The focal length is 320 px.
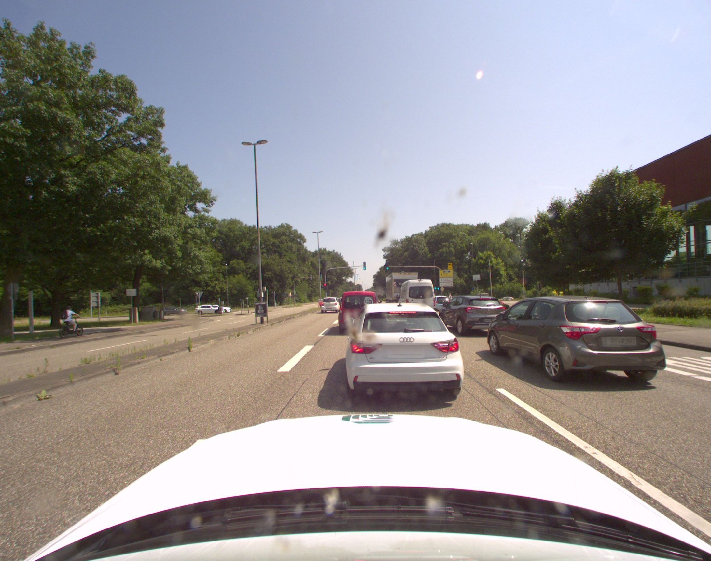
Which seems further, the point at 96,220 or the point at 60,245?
the point at 96,220

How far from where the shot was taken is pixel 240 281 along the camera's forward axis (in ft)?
249

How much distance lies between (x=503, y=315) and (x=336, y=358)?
13.9ft

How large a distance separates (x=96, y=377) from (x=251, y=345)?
4.60 m

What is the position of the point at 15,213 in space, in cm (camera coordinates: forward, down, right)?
(1567, -312, -1624)

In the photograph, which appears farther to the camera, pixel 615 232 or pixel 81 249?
pixel 81 249

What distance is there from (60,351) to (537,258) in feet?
91.5

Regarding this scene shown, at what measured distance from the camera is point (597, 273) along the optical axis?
708 inches

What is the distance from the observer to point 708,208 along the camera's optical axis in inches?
1328

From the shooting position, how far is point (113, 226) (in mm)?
19382

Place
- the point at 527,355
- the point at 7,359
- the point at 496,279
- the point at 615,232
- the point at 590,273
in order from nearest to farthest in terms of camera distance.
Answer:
the point at 527,355, the point at 7,359, the point at 615,232, the point at 590,273, the point at 496,279

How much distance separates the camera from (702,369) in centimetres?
601

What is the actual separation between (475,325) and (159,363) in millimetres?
9886

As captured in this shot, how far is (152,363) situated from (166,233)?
50.3ft

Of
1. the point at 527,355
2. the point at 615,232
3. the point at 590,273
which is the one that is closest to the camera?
the point at 527,355

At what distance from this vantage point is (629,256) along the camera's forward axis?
1655cm

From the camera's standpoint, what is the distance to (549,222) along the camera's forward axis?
23630 millimetres

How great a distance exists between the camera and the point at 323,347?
9521mm

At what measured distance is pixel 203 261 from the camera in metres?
37.0

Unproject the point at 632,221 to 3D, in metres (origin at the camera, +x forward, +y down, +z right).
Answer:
(16.42, -3.04, 14.58)

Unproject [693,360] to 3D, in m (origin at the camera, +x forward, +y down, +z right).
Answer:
(6.93, 1.80, 7.72)

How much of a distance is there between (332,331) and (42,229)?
1622 centimetres

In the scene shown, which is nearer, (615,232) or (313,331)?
(313,331)
